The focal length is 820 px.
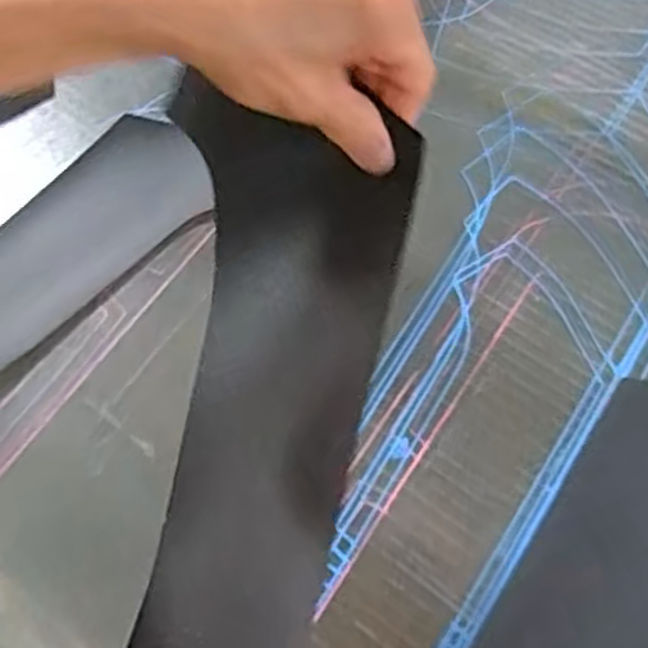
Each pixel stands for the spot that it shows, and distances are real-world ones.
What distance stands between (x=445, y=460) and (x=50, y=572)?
0.25 meters

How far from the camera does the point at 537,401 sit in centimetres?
55.2

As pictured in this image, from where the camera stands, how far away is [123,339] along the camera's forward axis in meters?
0.56

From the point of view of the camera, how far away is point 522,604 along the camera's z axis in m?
0.54

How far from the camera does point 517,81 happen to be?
63.9 cm

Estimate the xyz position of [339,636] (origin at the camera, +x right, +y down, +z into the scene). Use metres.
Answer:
(0.008, 0.172, 0.497)

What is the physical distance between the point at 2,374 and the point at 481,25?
1.496 ft

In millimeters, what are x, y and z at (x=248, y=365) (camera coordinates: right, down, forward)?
(-37, 18, 401)

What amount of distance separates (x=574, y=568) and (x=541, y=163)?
0.909ft

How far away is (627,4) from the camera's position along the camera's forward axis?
0.67 meters

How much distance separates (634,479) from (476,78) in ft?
1.01

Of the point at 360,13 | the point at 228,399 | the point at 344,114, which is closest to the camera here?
the point at 360,13

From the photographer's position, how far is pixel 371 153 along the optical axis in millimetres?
356

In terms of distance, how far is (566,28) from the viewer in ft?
2.16

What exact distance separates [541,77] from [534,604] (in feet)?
1.25

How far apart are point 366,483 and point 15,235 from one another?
29.6 centimetres

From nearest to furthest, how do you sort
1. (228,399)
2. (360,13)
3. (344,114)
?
(360,13) → (344,114) → (228,399)

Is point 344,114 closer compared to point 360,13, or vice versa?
point 360,13

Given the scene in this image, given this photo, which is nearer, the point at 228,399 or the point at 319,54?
the point at 319,54

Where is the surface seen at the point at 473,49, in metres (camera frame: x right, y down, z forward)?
(0.121, -0.222, 0.647)

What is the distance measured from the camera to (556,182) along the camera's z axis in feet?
2.00

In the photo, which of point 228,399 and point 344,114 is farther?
point 228,399

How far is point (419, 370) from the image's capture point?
1.822 feet
